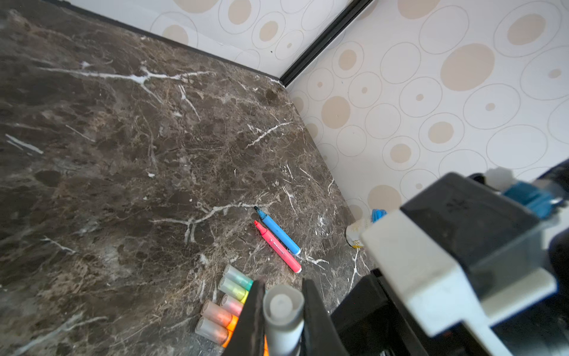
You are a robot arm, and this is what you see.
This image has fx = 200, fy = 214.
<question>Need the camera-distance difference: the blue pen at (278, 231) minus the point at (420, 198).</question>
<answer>~28.2 centimeters.</answer>
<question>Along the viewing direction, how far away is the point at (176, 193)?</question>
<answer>~26.9 centimeters.</answer>
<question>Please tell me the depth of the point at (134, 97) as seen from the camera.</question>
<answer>~28.3 centimeters.</answer>
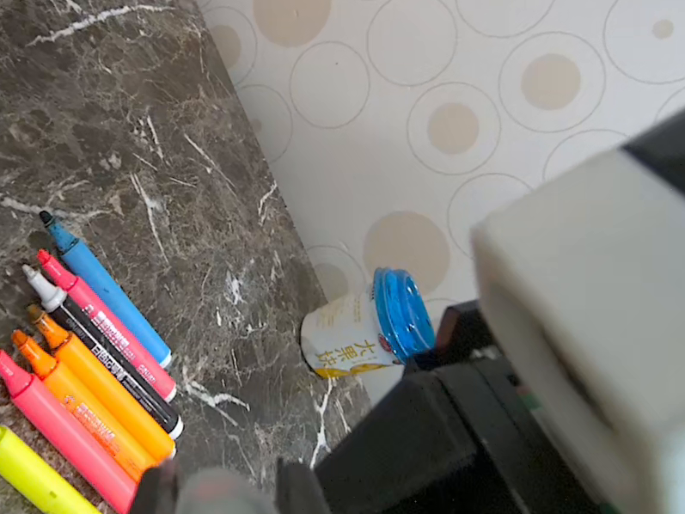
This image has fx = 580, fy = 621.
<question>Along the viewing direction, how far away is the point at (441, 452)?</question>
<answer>~13.2 centimeters.</answer>
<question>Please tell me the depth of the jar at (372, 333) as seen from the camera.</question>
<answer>~57.2 centimeters.</answer>
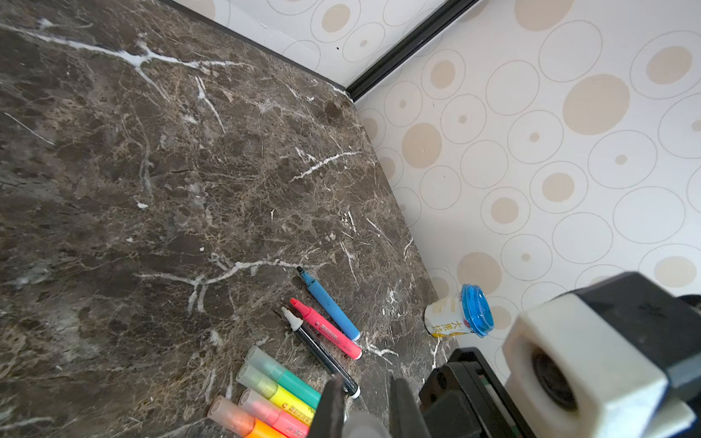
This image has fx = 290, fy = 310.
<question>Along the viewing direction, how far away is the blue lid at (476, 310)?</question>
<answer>~51.0 centimeters.</answer>
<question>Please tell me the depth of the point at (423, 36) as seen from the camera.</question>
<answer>~68.0 centimeters.</answer>
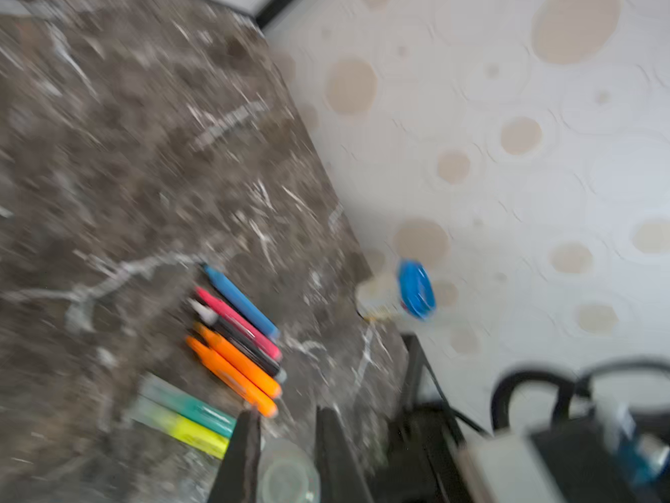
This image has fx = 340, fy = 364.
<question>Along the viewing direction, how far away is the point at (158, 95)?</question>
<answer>~35.4 centimeters.</answer>
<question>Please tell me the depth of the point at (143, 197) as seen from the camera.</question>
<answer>~30.1 centimeters.</answer>
